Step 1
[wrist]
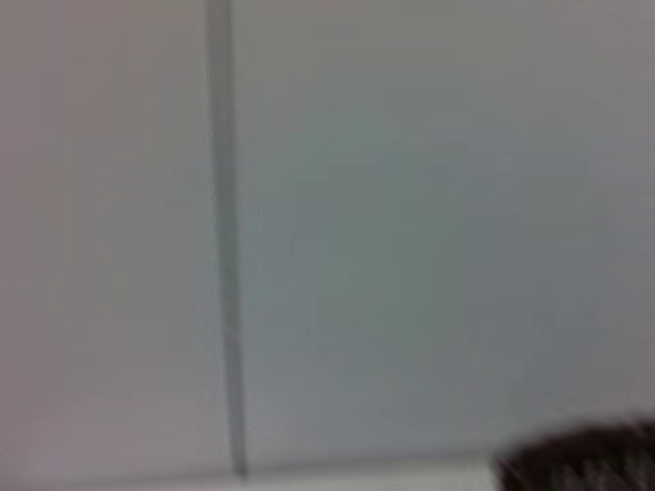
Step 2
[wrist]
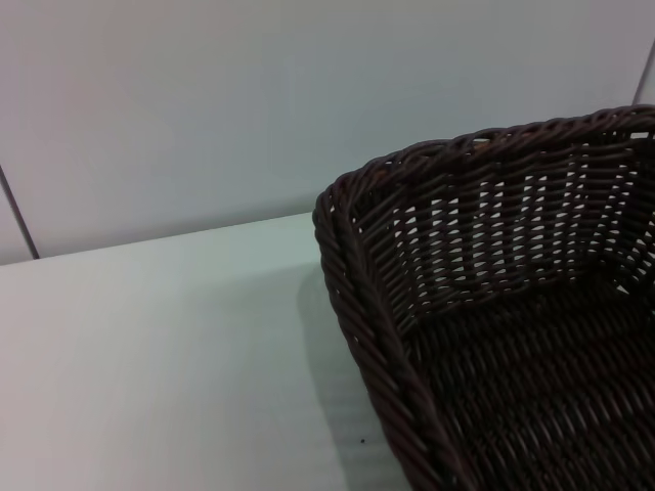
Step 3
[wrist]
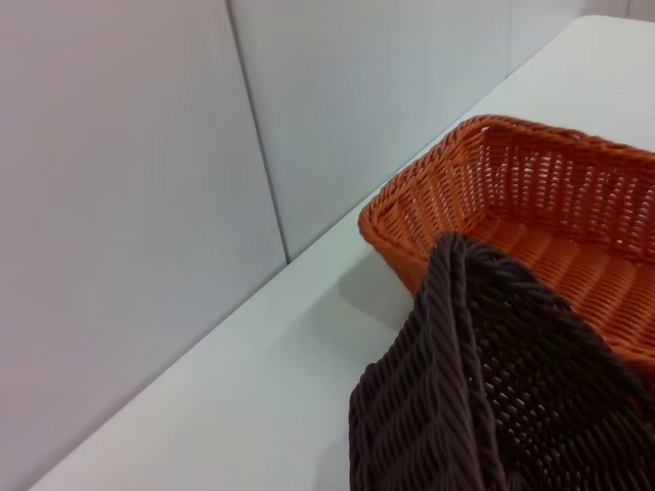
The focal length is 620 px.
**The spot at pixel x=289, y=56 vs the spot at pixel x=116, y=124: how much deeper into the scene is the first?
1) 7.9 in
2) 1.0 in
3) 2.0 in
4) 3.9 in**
4

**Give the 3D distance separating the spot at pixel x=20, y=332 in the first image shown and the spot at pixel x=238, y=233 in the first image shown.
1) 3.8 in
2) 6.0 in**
2

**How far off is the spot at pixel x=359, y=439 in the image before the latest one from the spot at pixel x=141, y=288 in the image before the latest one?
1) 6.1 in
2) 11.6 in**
1

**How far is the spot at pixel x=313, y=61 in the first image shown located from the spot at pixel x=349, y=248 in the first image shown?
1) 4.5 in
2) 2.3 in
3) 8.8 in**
1

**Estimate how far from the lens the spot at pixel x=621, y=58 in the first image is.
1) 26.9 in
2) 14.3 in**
2

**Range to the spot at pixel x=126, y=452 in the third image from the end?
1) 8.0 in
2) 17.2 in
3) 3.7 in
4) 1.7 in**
2

